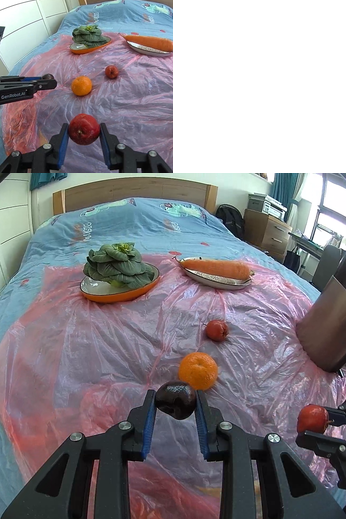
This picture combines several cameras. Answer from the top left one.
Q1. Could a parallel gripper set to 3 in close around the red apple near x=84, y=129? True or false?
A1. true

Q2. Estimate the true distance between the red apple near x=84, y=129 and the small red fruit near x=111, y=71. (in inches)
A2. approx. 6.8 in

